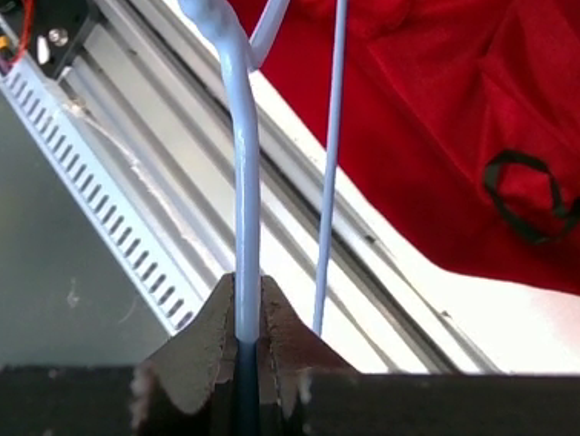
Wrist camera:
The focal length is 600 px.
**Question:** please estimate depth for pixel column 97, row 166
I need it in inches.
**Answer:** 16.8 inches

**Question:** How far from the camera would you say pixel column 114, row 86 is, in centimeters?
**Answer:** 41.6 centimeters

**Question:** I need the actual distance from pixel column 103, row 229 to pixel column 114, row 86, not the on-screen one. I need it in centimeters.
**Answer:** 10.2 centimeters

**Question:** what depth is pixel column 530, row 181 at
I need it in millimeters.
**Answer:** 252 millimeters

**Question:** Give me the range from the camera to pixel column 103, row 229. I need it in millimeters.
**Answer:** 426 millimeters

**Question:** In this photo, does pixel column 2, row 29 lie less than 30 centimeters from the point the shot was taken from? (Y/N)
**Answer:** N

